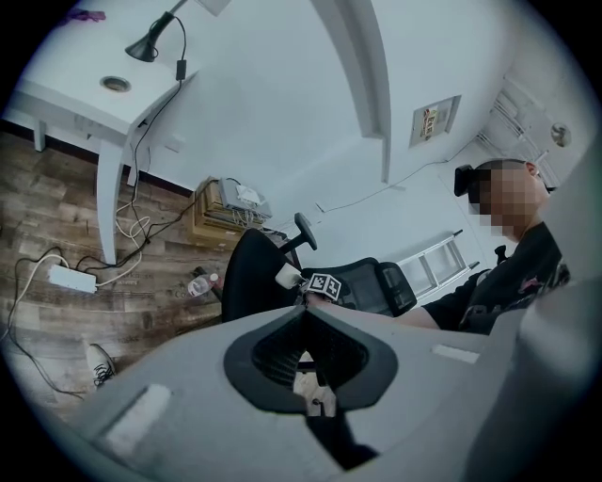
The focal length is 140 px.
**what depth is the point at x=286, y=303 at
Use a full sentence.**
The camera is separated from the point at x=286, y=303 by 60.8 cm.

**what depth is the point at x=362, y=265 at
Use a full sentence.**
The camera is separated from the point at x=362, y=265 by 89.0 cm.

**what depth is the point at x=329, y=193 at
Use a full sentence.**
The camera is separated from the point at x=329, y=193 by 135.2 cm.

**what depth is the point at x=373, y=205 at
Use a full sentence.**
The camera is separated from the point at x=373, y=205 by 141.7 cm.

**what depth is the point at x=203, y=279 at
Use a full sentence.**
The camera is separated from the point at x=203, y=279 by 64.2 cm.

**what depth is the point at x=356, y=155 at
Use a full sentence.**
The camera is separated from the point at x=356, y=155 by 103.3 cm.

